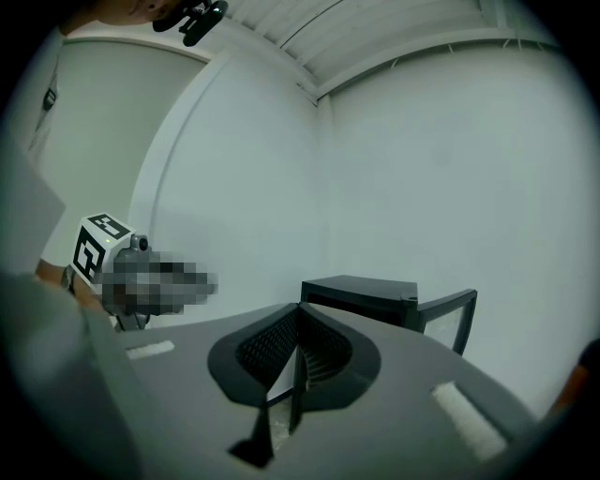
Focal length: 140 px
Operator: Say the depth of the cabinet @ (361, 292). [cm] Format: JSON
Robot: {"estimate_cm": 37.9}
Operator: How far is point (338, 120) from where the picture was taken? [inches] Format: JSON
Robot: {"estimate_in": 37.7}
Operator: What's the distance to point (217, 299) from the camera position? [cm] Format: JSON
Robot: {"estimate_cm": 52.4}
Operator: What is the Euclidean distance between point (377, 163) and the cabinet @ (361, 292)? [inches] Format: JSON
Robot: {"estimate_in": 29.6}
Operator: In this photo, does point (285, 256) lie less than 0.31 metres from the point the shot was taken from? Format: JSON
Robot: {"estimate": false}
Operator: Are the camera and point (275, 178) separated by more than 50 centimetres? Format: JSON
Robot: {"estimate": true}
